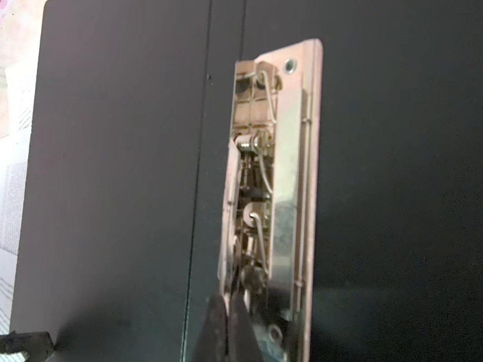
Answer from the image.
Which sits closer to the frame's right border: the folder at (x=121, y=117) or the metal clip at (x=277, y=182)?
A: the folder
B: the metal clip
-> B: the metal clip
With fake shallow focus locked on the nearest part of the scene, which of the folder at (x=121, y=117) or the metal clip at (x=277, y=182) would look softer?
A: the metal clip
B: the folder
-> B: the folder
If the gripper moved right, as seen from its wrist camera, would that carry it toward the folder at (x=121, y=117)?
A: yes
B: no
-> B: no
